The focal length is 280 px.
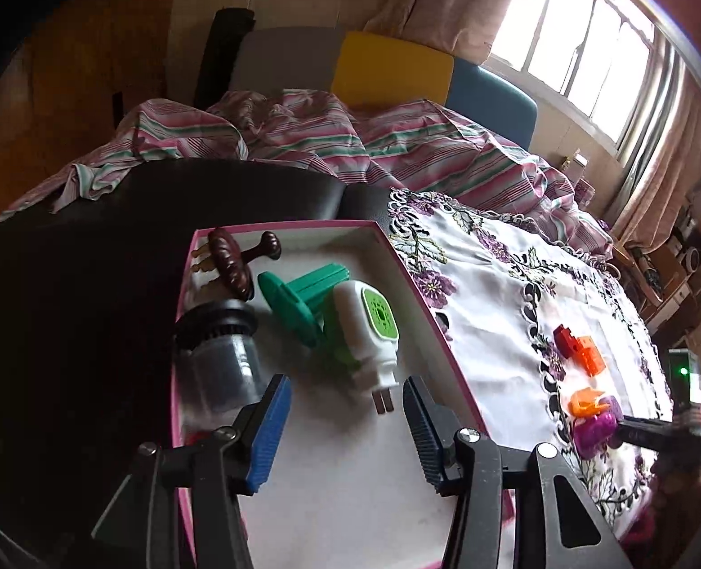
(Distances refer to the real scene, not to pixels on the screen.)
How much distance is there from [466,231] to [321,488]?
40.3 centimetres

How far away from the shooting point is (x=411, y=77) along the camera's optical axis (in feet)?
2.35

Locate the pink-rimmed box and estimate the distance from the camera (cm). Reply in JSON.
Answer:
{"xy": [417, 323], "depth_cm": 22.4}

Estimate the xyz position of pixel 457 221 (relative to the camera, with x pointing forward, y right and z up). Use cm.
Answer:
(41.7, 17.2, 10.5)

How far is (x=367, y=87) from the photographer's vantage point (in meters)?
0.74

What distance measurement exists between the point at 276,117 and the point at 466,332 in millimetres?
640

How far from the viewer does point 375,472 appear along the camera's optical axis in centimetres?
14.9

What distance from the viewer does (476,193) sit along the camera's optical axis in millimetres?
575

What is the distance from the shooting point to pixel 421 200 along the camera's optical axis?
43.0 centimetres

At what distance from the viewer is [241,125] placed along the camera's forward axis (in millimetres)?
596

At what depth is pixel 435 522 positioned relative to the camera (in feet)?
0.41

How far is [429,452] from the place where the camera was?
0.07 metres

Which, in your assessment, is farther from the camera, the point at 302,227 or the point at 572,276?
the point at 572,276

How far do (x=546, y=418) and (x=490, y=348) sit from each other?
10.2cm

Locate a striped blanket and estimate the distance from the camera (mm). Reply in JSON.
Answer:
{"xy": [348, 138], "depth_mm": 579}

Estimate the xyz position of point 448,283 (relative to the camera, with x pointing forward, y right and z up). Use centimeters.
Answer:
(30.1, 11.2, 0.3)

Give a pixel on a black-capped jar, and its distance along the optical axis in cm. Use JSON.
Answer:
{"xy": [222, 353], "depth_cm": 14.5}

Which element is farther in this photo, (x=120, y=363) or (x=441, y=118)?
(x=441, y=118)

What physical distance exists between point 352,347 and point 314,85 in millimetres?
920

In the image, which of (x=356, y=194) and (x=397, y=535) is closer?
(x=397, y=535)

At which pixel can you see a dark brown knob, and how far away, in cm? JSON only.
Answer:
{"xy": [231, 263], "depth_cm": 18.4}
